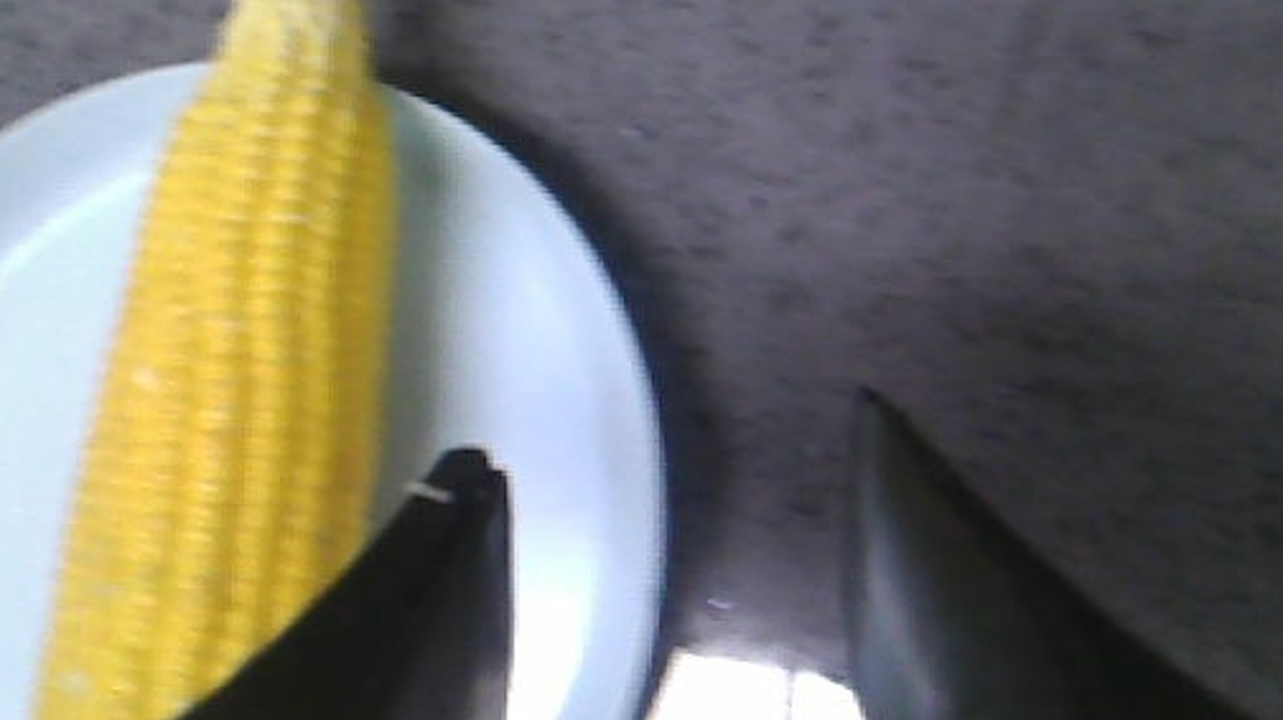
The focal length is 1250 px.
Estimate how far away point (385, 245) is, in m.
0.22
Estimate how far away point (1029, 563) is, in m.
0.09
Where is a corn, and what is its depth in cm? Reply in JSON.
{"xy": [222, 499], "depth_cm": 18.7}
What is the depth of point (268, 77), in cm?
21.6
